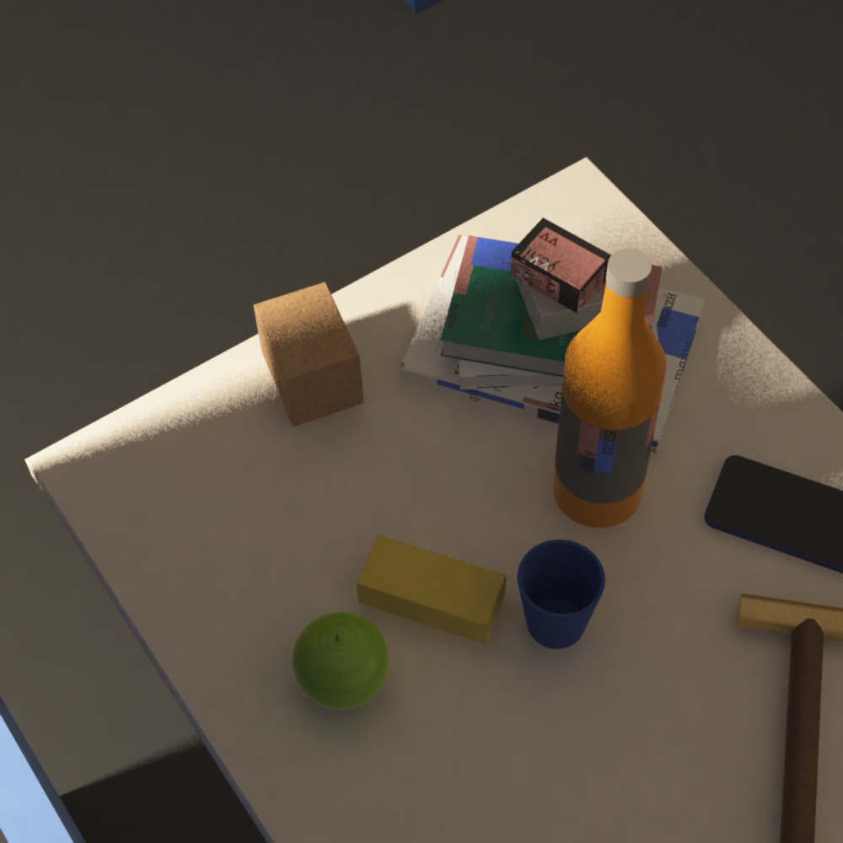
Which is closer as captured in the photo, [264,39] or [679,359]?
[679,359]

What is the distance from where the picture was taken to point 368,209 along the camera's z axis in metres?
2.41

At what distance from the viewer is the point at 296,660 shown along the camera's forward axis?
47.95 inches

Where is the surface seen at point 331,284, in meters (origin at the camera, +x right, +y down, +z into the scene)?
(-0.131, -0.200, 2.333)

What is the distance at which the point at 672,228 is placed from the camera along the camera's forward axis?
2.38 metres

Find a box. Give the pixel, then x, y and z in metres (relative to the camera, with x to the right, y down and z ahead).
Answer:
(432, 588), at (0.008, 0.133, 1.269)

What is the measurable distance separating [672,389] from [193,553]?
17.08 inches

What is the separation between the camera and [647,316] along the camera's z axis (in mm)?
1379

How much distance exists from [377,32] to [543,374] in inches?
54.57

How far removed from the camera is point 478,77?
8.392 feet

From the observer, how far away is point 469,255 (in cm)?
142.0

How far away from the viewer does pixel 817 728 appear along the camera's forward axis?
3.978 feet

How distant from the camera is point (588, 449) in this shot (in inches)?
48.86

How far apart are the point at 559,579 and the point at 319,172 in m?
1.31

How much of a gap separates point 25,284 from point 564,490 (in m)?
1.27

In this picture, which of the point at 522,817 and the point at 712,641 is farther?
the point at 712,641

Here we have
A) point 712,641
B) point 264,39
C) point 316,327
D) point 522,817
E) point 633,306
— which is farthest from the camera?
point 264,39

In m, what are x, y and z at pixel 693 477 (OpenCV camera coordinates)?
(0.231, 0.048, 1.361)
